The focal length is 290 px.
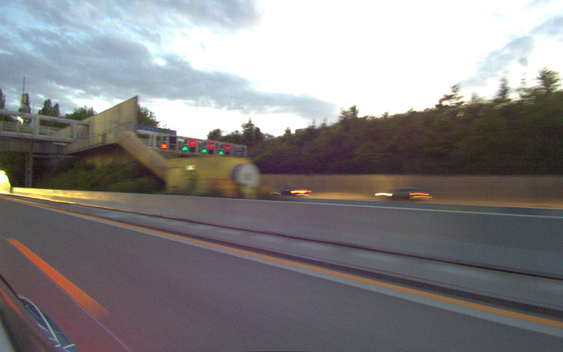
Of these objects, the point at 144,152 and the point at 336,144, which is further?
the point at 336,144

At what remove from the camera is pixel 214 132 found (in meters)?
78.2

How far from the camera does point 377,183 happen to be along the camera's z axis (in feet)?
116

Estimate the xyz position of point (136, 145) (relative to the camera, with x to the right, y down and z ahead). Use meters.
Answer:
(-11.85, -2.46, 24.69)

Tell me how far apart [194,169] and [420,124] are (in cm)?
3686

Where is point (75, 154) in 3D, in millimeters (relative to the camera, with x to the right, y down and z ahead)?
(-23000, -2316, 33434)

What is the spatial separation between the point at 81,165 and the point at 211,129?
4324 centimetres

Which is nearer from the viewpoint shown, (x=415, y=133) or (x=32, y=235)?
(x=32, y=235)

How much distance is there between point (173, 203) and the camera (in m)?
10.9

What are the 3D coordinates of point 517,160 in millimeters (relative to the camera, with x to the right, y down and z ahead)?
(23676, -1447, 28802)

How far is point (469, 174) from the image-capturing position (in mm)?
30299

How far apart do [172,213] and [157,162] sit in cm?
1417

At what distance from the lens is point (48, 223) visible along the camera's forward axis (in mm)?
10615

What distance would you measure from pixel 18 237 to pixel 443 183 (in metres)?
33.2

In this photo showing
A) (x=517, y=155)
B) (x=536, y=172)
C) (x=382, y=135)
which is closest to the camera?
(x=536, y=172)

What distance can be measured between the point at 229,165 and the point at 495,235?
49.2 ft

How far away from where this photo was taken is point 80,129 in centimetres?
3932

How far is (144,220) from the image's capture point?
1044 cm

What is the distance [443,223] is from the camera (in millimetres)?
5000

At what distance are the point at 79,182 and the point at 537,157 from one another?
146 ft

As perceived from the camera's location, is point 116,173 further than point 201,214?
Yes

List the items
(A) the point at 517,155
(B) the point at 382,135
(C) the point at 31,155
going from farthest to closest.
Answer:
(B) the point at 382,135
(C) the point at 31,155
(A) the point at 517,155

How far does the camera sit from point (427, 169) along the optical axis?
3406 cm
